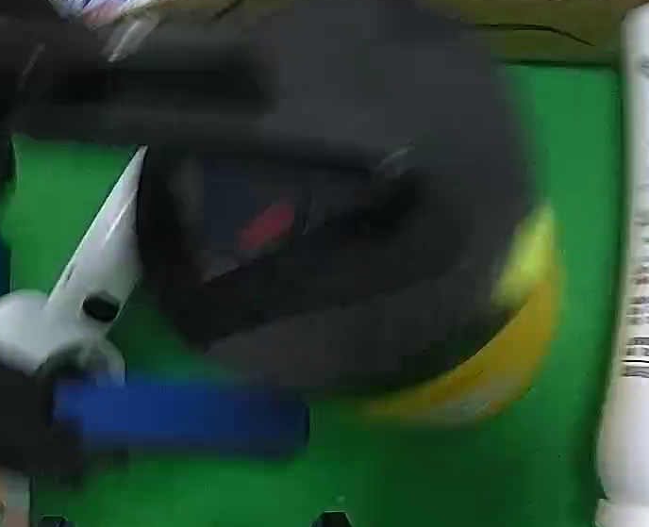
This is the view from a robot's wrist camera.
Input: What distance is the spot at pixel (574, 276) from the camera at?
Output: 18.6 cm or so.
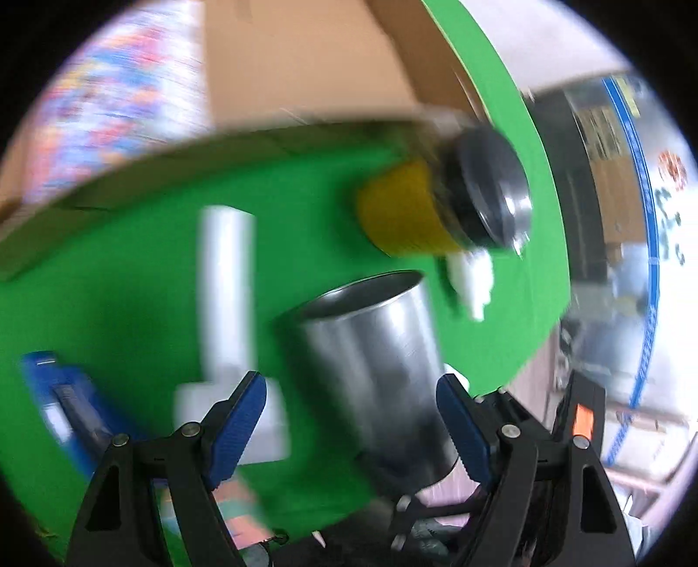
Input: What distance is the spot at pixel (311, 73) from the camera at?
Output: 15.9 cm or so.
